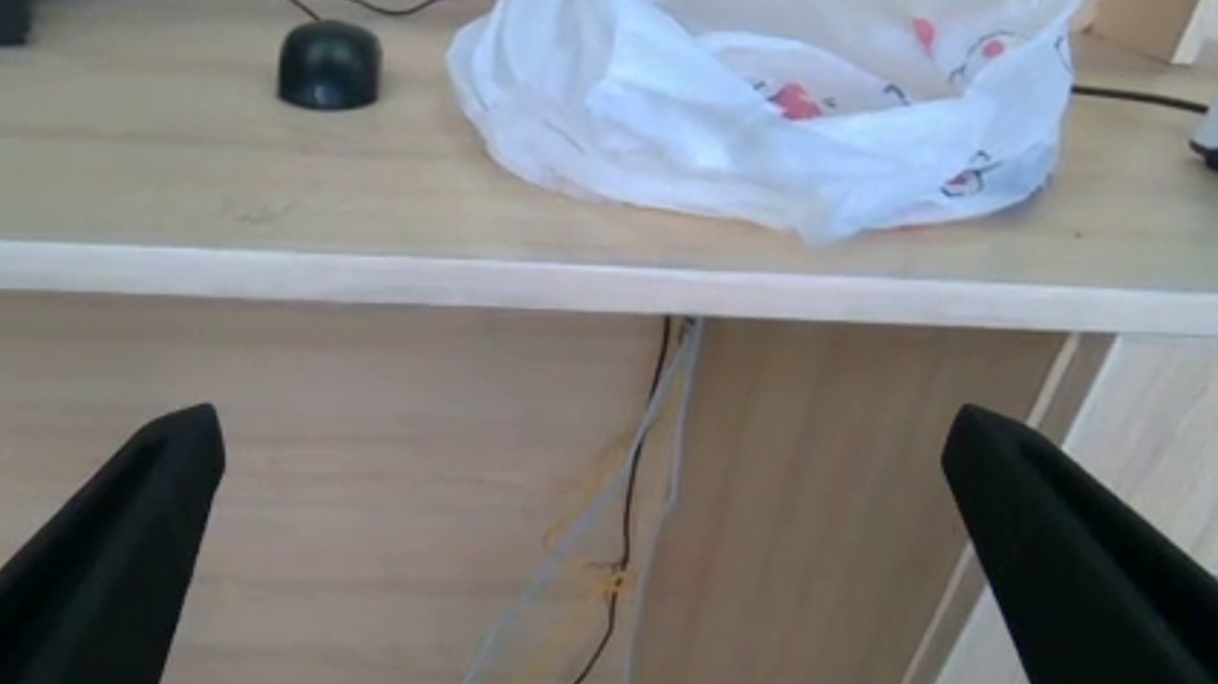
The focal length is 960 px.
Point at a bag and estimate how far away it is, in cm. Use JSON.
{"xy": [783, 67], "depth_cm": 56.0}
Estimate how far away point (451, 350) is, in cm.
92.4
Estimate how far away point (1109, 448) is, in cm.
43.3
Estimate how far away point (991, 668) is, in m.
0.530
